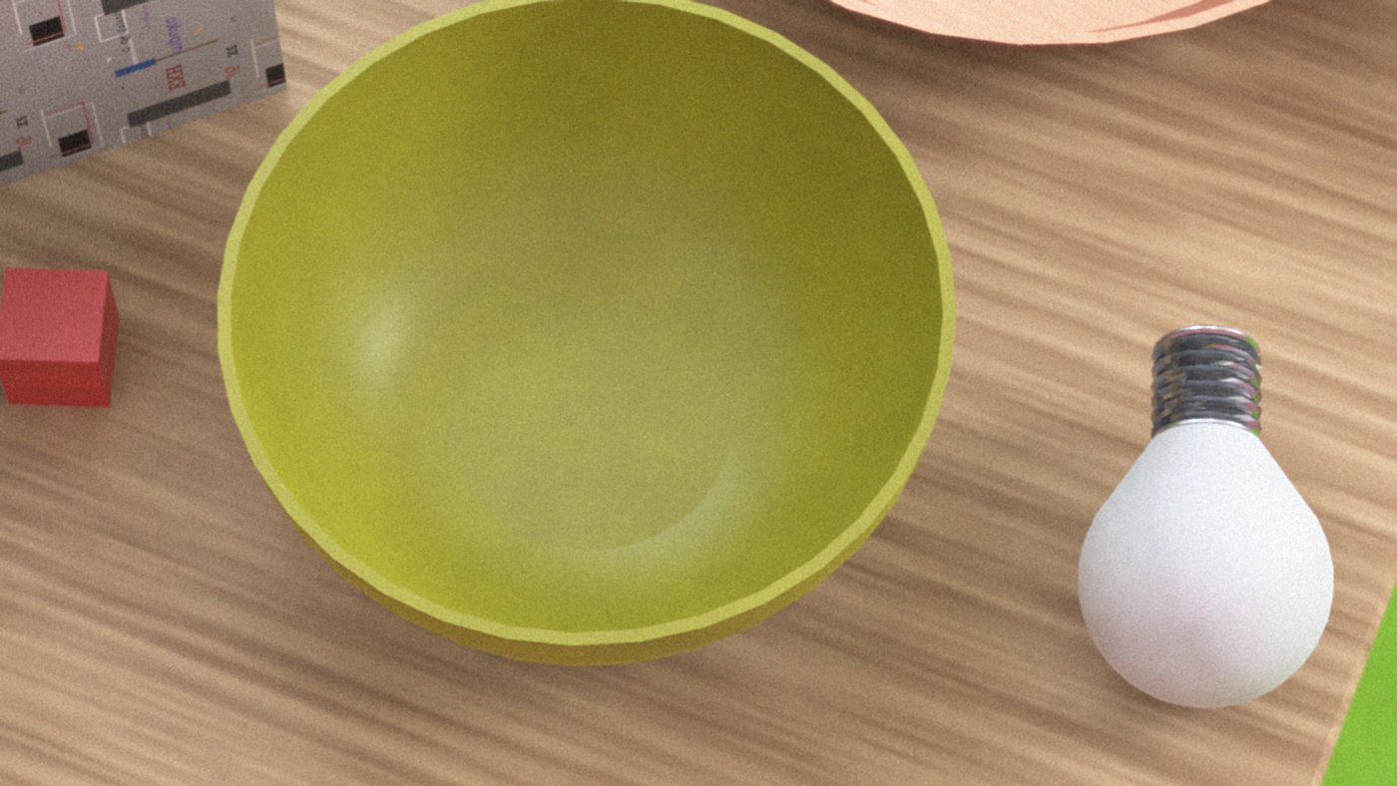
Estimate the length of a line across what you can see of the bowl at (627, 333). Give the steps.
Actual size ≈ 16.5 cm
Endpoints: (218, 333), (954, 333)
Size in the image = 954 − 218 = 736 px
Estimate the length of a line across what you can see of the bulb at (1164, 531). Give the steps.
Actual size ≈ 5.1 cm
Endpoints: (1078, 561), (1293, 487)
Size in the image = √((1293 − 1078)² + (561 − 487)²) = 227 px
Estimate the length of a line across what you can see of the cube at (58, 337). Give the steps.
Actual size ≈ 3.3 cm
Endpoints: (56, 405), (61, 270)
Size in the image = √((61 − 56)² + (405 − 270)²) = 135 px
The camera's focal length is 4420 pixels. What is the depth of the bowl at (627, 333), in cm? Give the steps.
Distance = focal length × actual size ÷ size in the image = 4420 × 16.5 ÷ 736 = 99.1 cm
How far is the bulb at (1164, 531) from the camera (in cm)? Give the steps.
Distance = focal length × actual size ÷ size in the image = 4420 × 5.1 ÷ 227 = 99.3 cm
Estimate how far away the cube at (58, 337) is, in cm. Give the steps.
Distance = focal length × actual size ÷ size in the image = 4420 × 3.3 ÷ 135 = 108.0 cm
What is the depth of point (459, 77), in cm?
104.4
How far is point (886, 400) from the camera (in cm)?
102.4
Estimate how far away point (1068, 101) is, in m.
1.09
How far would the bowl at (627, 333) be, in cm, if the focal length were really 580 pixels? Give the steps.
Distance = focal length × actual size ÷ size in the image = 580 × 16.5 ÷ 736 = 13.0 cm
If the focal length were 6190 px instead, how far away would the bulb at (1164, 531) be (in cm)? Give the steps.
Distance = focal length × actual size ÷ size in the image = 6190 × 5.1 ÷ 227 = 139.1 cm
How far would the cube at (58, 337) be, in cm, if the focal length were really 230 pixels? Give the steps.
Distance = focal length × actual size ÷ size in the image = 230 × 3.3 ÷ 135 = 5.6 cm
